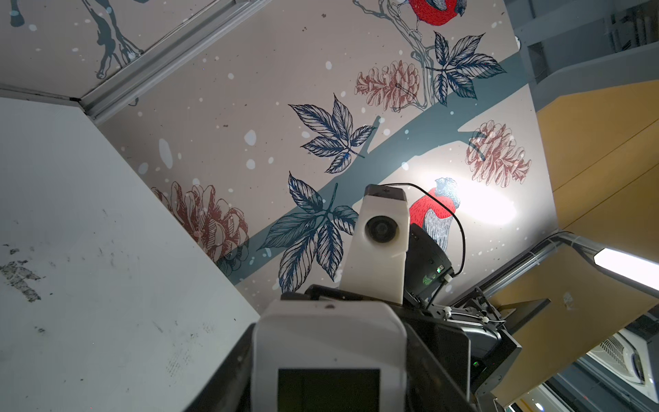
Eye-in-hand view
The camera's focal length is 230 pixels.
Depth estimate for the surface at [191, 20], please. A rough figure will do. Use a full sentence.
From the viewpoint of this photo, the surface at [191, 20] is 48cm away.
Estimate the distance between the camera and the surface at [380, 333]. A rough figure will do. Use a full sentence.
As far as I can tell, the surface at [380, 333] is 8cm from the camera.
Estimate how far from the lens the surface at [500, 91] is. A rough figure will do. Use a full sentence.
From the lens, the surface at [500, 91] is about 63cm away.
Pick the nearer of the surface at [371, 45] and the surface at [59, 13]. Use a full sentence.
Of the surface at [371, 45] and the surface at [59, 13], nearest the camera position is the surface at [59, 13].
Using depth, how far is the surface at [515, 74] from the surface at [500, 91]? A rough figure will do. Use a full sentence.
Going straight from the surface at [515, 74] to the surface at [500, 91] covers 5cm.
Which is more close to camera, the surface at [515, 74] or the surface at [65, 268]? Use a full sentence.
In the comparison between the surface at [515, 74] and the surface at [65, 268], the closer to the camera is the surface at [65, 268].
How much distance lies between the surface at [191, 20] and the surface at [371, 45], point to point? A rough figure will do. Use a full sentence.
A string stretched from the surface at [191, 20] to the surface at [371, 45] would measure 40cm.
